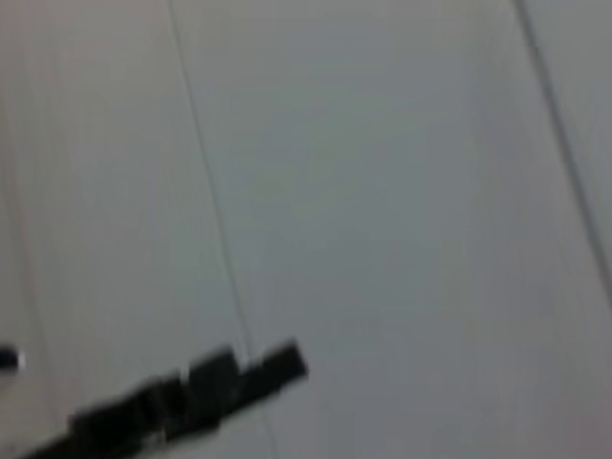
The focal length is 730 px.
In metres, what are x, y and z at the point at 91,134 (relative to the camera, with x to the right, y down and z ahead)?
(-0.233, -0.103, 0.798)

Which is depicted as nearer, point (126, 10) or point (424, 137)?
point (424, 137)

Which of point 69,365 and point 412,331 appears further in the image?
point 69,365

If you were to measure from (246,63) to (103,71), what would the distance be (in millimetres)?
207

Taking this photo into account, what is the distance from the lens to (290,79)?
631 millimetres

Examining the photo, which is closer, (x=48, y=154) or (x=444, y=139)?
(x=444, y=139)

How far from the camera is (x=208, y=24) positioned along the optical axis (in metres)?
0.692

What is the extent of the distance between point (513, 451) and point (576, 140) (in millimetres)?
217

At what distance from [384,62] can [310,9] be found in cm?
9.0

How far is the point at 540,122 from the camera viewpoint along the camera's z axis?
1.634 feet

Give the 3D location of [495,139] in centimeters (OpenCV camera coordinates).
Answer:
(13.4, -6.4, 51.7)

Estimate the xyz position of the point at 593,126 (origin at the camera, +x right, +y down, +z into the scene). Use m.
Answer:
(0.187, -0.067, 0.476)

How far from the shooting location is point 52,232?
84.1cm

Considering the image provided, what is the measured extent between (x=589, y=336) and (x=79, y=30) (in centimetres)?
61.9

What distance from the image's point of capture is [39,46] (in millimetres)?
858

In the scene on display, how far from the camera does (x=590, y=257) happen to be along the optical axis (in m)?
0.478

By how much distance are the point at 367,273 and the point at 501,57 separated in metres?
0.193

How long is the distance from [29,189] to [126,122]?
7.20 inches

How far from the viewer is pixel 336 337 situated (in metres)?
0.602

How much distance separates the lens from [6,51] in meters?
0.898

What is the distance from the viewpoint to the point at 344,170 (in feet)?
1.958
